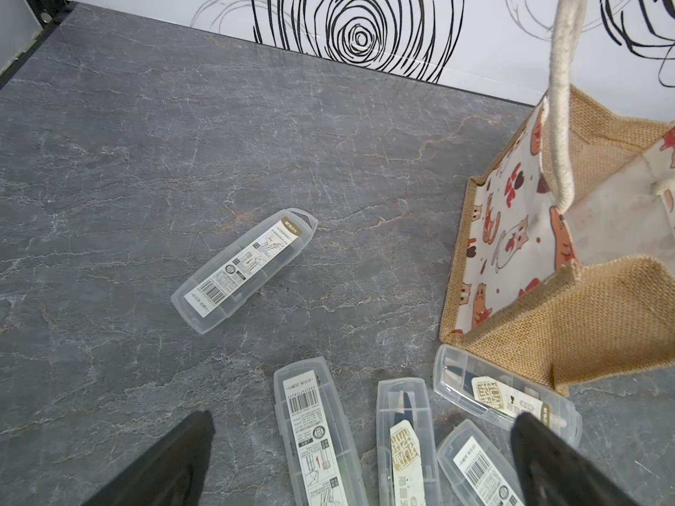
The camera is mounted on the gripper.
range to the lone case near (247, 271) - 10.9 in
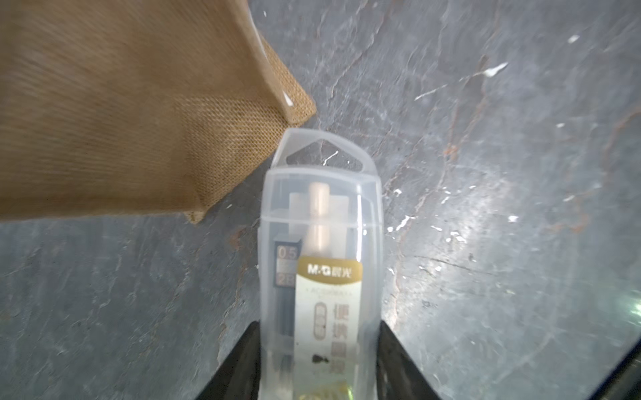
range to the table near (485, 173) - 6.6 in
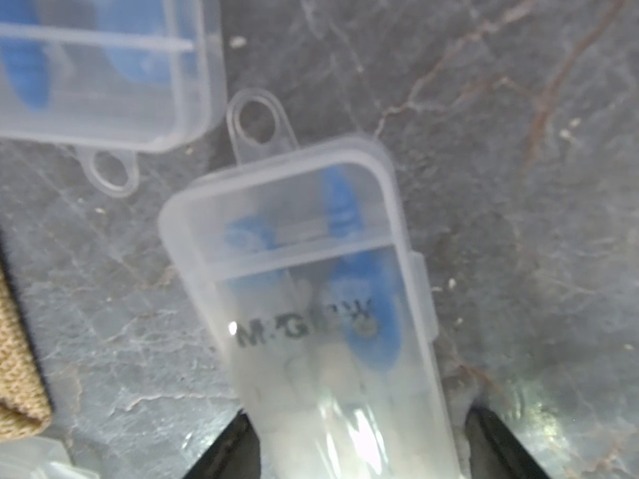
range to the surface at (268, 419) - 4.0 in
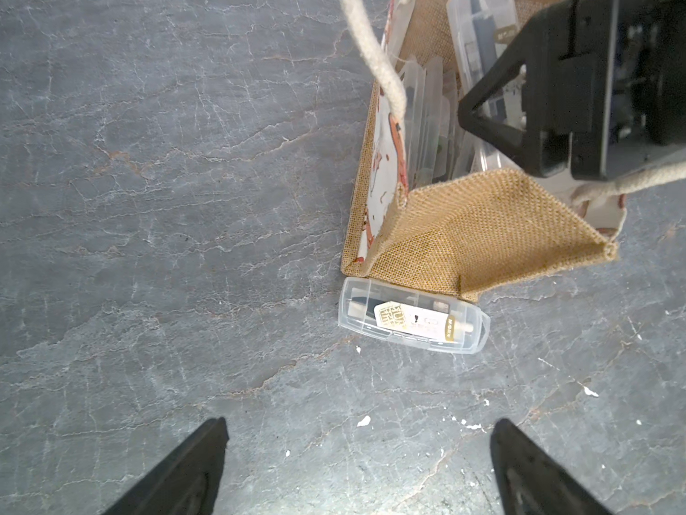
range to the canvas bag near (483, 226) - 8.2 in
